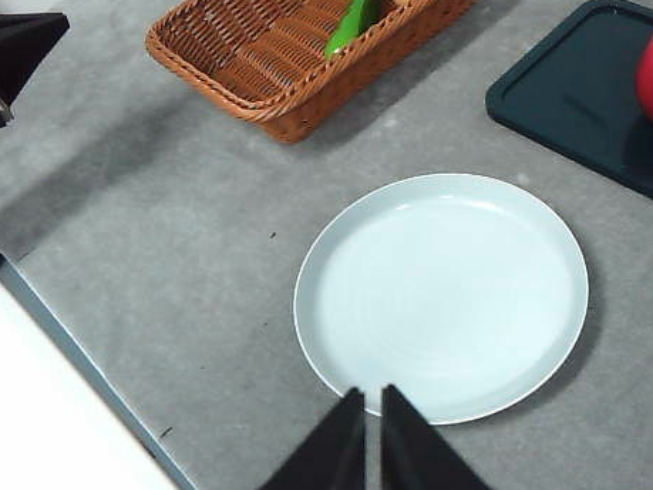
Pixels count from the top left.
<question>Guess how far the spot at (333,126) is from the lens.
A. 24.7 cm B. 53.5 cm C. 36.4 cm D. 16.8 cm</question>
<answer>B</answer>
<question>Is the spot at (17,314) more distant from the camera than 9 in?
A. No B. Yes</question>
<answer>B</answer>
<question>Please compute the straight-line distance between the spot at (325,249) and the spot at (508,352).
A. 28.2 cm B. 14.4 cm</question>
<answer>B</answer>
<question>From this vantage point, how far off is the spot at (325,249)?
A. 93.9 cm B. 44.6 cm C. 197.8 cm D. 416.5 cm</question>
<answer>B</answer>
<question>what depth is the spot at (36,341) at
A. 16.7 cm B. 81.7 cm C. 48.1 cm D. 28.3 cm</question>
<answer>C</answer>
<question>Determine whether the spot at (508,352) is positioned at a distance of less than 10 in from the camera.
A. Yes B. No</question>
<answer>B</answer>
